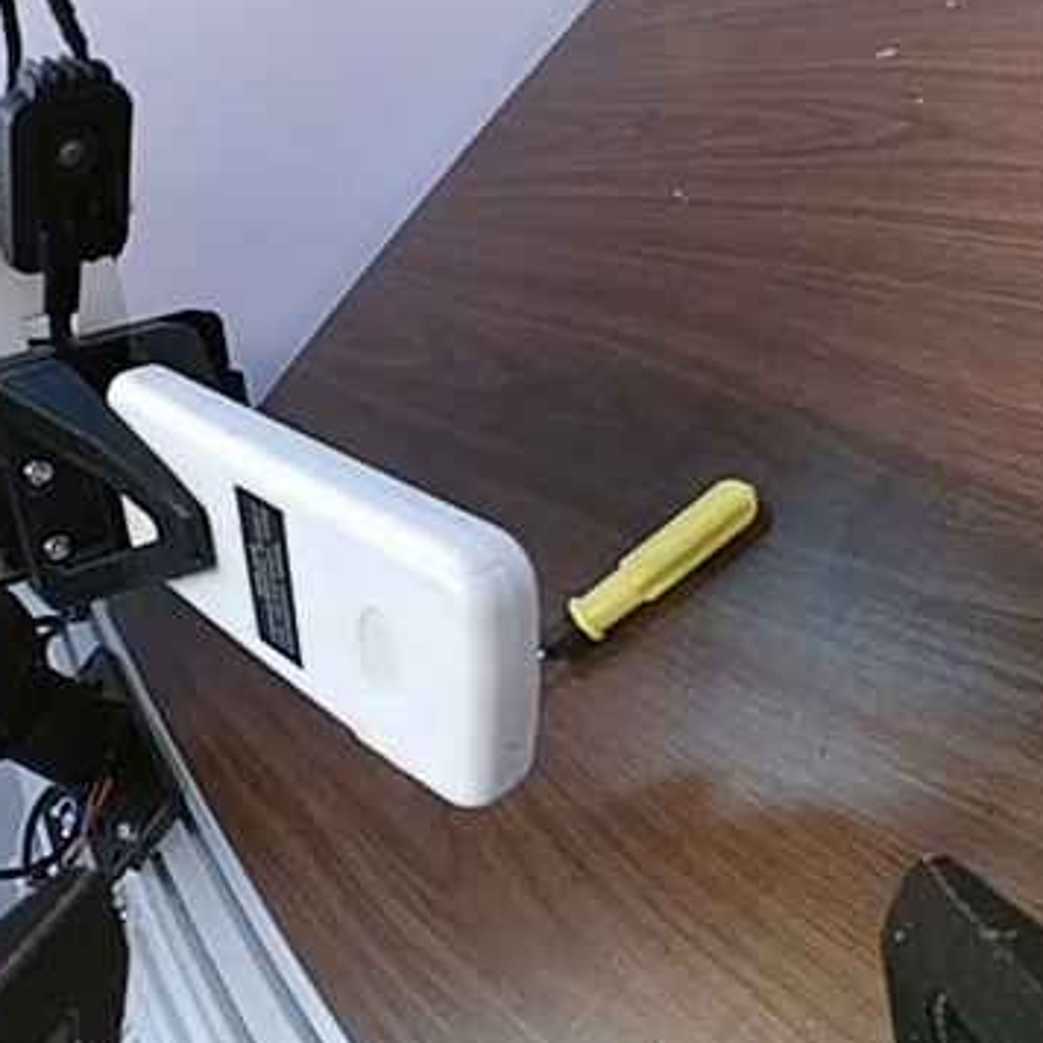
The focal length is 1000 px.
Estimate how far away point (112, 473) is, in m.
0.217
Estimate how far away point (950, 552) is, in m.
0.300
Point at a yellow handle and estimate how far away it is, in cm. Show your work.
Pixel: (722, 511)
Opposite edges: (580, 628), (755, 486)
Size in the image = sqrt((755 - 580)**2 + (628 - 486)**2) = 225 px
True size ~ 8.4 cm
Distance = focal length * true size / size in the image = 1000 * 8.4 / 225 = 37.3 cm
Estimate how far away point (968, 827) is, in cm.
24.1
